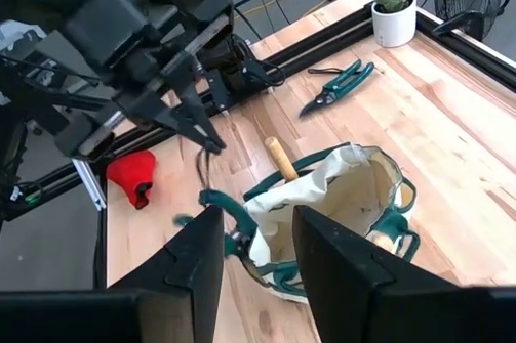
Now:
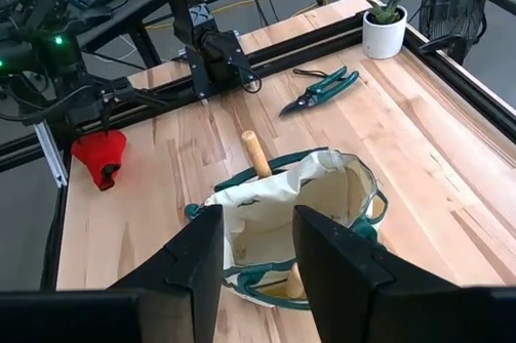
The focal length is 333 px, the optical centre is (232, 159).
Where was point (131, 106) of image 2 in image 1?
[157, 126]
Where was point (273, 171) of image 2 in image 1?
[298, 173]
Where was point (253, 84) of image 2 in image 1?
[270, 89]
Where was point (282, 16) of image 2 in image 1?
[292, 18]
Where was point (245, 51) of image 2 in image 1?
[259, 59]
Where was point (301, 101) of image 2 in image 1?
[319, 100]
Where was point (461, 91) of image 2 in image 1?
[483, 68]
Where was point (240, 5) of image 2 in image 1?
[249, 14]
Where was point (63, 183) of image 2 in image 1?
[102, 206]
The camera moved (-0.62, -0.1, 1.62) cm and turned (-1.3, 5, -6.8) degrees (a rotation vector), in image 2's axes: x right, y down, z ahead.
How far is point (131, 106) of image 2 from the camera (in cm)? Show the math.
In image 1: (157, 126)
Lens distortion: small
Without the rotation = (157, 126) rotated by (1.3, -5, 6.8) degrees = (131, 107)
Shift in y = 107 - 106 = 1 px, too small to triangulate
Depth ≈ 73.5 cm
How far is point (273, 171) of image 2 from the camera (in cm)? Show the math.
In image 1: (298, 173)
Lens distortion: small
Without the rotation = (298, 173) rotated by (1.3, -5, 6.8) degrees = (267, 171)
Shift in x = 267 - 273 = -6 px, too small to triangulate
Depth ≈ 42.0 cm
